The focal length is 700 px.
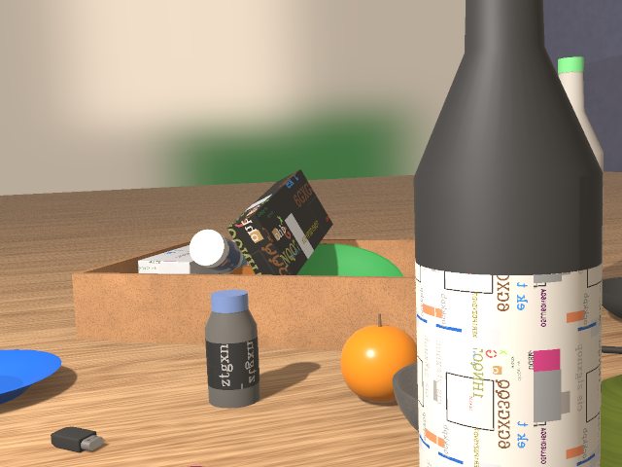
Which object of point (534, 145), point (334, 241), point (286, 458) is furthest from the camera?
point (334, 241)

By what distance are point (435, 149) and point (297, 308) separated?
1.469 ft

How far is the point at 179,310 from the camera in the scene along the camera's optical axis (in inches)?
29.43

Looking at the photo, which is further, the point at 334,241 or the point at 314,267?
the point at 334,241

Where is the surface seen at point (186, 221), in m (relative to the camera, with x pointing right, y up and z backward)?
(-0.399, 0.039, -2.228)

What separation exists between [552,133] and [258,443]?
1.034 ft

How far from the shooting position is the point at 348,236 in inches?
65.05

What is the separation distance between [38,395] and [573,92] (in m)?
0.67

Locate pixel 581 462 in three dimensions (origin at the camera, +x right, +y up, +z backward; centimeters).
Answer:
(10.6, -9.0, -27.4)

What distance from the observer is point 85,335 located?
78.4 cm

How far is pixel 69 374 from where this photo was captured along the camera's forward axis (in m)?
0.66

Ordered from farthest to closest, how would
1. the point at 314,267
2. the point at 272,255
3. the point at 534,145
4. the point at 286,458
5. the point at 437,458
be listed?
the point at 314,267, the point at 272,255, the point at 286,458, the point at 437,458, the point at 534,145

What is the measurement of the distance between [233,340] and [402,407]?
0.16m

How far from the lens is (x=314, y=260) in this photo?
877mm

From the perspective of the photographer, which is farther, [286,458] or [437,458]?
[286,458]

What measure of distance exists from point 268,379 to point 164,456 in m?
0.17

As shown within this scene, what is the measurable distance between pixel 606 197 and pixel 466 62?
2.51m

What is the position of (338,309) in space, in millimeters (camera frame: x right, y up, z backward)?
(28, -76, -698)

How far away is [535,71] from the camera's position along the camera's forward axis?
26.9cm

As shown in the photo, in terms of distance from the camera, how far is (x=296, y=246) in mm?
784

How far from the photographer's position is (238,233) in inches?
29.41

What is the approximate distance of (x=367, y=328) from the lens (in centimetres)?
55.5
